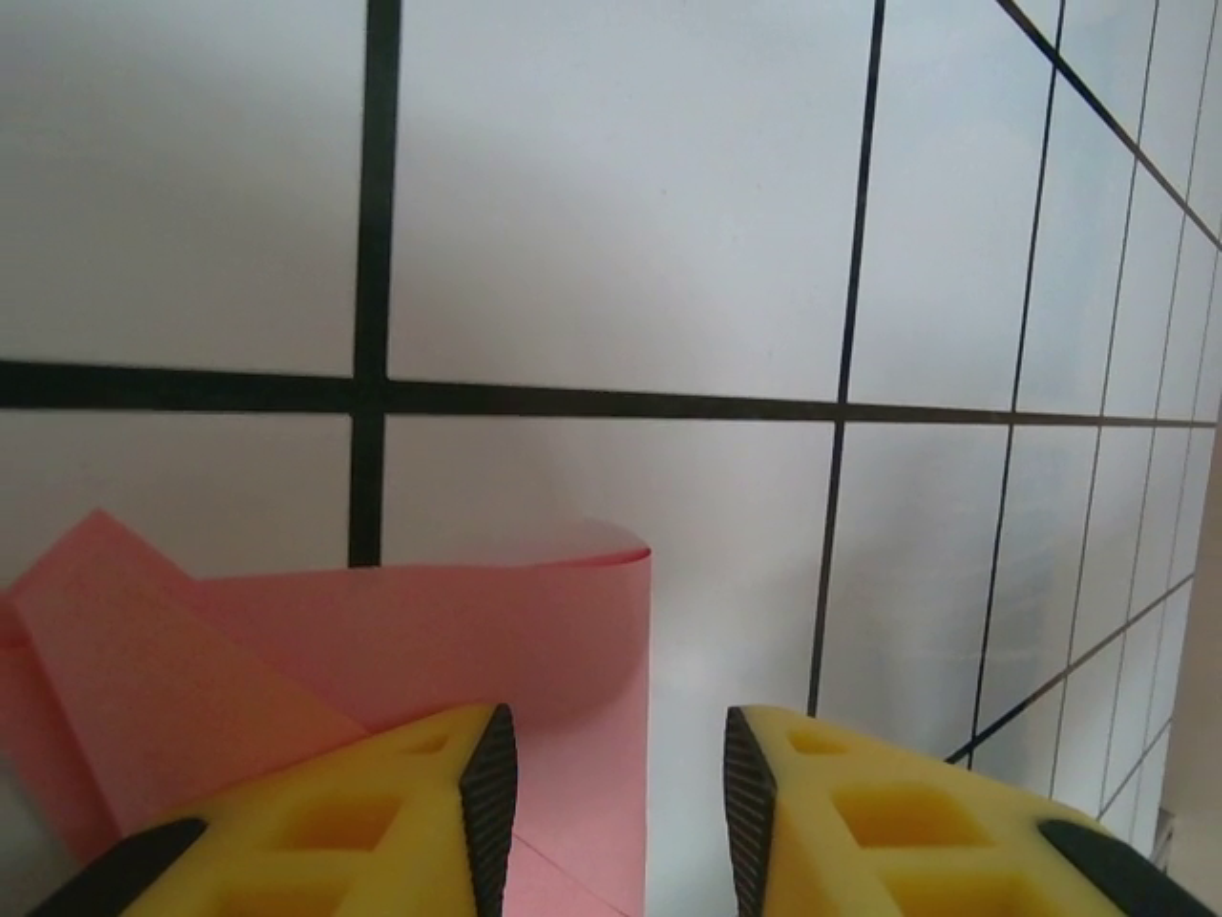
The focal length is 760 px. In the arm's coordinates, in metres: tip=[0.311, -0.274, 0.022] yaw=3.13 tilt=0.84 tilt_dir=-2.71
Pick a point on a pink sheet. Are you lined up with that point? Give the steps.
Pink sheet: pixel (382, 650)
Where the gripper would land if it went straight down: (550, 705)
Error right in the picture ≈ -0.024 m
Error up in the picture ≈ 0.015 m
Picture right, in the arm's axes = (cos(yaw), sin(yaw)) = (cos(3.13), sin(3.13)) = (-1.000, 0.012)
Picture up, in the arm's axes = (-sin(yaw), cos(yaw)) = (-0.012, -1.000)
Move = error right × picture right + error up × picture up = -0.024 × (-1.000, 0.012) + 0.015 × (-0.012, -1.000) = (0.024, -0.015) m
Target = tip + move = (0.311, -0.274) + (0.024, -0.015) = (0.335, -0.289) m
Length of the move = √(0.024² + (-0.015)²) = 0.028 m
Lined up (within 0.02 m)? 0.028 ≥ 0.02, so no
